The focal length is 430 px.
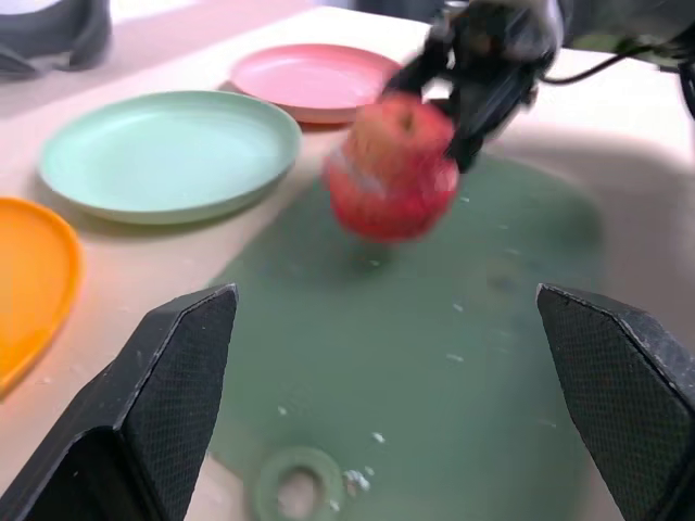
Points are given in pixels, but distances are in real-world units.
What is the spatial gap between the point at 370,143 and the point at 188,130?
8.92 inches

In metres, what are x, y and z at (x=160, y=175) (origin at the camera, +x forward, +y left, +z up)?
(0.328, 0.146, 0.067)

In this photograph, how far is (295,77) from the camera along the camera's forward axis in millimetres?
482

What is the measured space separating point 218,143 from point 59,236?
15.4cm

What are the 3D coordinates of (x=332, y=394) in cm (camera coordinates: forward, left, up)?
(19.5, 0.7, -6.0)

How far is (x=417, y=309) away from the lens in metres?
0.233

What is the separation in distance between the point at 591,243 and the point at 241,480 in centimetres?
25.3

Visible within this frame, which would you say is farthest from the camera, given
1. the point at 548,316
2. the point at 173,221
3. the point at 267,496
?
the point at 173,221

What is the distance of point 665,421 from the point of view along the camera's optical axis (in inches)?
2.39

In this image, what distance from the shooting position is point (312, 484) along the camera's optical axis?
0.166 meters

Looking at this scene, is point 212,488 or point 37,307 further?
point 37,307

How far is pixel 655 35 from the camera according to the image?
11.33 inches

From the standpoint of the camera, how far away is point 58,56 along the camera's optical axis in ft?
1.639

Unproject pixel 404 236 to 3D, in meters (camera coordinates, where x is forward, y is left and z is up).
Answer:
(0.234, -0.030, 0.014)

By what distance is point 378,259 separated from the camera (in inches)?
10.33

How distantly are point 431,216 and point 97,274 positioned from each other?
0.654ft

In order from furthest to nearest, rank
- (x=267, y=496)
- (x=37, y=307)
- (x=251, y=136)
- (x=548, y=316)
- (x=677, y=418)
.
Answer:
(x=251, y=136)
(x=37, y=307)
(x=267, y=496)
(x=548, y=316)
(x=677, y=418)

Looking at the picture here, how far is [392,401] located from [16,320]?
7.76 inches

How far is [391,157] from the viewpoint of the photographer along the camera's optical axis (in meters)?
0.215

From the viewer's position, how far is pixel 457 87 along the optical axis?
0.269m

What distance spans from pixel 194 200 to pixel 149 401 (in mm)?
265

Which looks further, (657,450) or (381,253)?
(381,253)
